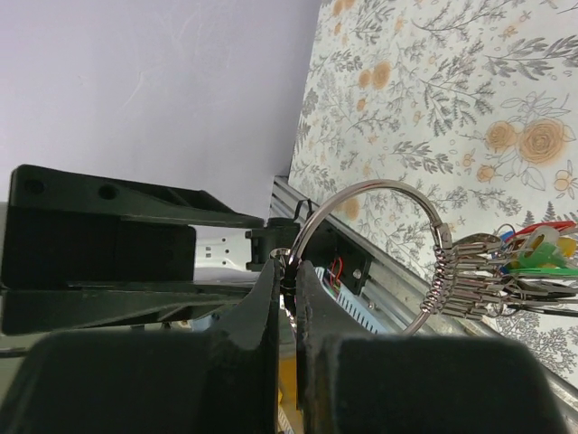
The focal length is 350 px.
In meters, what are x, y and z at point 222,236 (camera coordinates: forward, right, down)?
(0.525, -0.103, 0.023)

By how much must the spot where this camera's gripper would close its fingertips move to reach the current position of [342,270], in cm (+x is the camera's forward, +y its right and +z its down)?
(42.3, 8.2, 6.2)

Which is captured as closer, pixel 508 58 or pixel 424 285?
pixel 508 58

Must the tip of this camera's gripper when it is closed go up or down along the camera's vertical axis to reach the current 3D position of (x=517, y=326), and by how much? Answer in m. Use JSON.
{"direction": "down", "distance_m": 0.080}

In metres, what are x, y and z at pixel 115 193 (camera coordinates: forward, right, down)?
(0.180, -0.091, -0.014)

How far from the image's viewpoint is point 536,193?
31.4 cm

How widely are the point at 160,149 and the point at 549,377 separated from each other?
71.7 cm

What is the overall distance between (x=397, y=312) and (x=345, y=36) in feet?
1.498

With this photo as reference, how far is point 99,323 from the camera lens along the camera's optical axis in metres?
0.175

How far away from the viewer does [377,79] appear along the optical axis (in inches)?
20.45

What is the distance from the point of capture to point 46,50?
23.64 inches

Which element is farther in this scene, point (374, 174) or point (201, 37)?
point (201, 37)

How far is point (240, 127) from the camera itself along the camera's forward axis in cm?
78.1

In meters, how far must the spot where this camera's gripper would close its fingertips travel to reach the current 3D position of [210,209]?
0.089

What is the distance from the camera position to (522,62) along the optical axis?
32.7cm

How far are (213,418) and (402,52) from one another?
1.728ft

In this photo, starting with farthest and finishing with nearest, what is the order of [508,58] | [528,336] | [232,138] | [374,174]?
1. [232,138]
2. [374,174]
3. [508,58]
4. [528,336]

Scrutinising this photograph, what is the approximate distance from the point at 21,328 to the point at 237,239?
0.361 m

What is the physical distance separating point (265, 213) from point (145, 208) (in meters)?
0.711

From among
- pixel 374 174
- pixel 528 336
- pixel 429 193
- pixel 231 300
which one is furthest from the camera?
pixel 374 174

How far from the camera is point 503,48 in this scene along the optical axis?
0.344 metres

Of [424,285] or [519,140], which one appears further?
[424,285]

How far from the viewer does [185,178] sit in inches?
30.58

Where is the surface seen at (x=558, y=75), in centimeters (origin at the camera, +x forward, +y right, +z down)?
(29.9, 22.8, -12.5)

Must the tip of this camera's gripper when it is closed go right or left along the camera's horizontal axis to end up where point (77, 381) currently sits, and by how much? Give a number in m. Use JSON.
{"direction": "left", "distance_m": 0.019}

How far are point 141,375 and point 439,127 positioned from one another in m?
0.442

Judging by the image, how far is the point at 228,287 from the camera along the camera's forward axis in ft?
0.584
